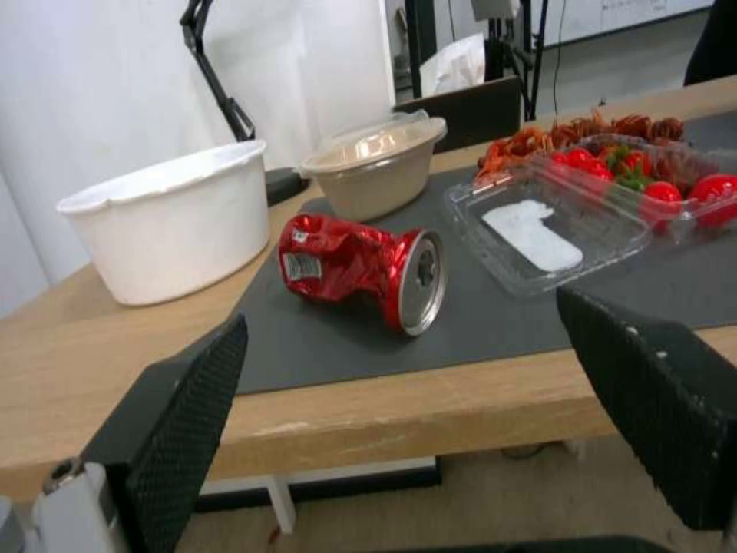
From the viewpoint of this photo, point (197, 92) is 0.78 m away.
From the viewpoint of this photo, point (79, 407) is 0.27 m away.
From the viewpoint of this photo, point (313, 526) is 1.07 m away.
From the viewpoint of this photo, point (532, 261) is 0.28 m away.
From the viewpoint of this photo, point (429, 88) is 0.70 m away.
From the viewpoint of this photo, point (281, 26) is 0.73 m away.
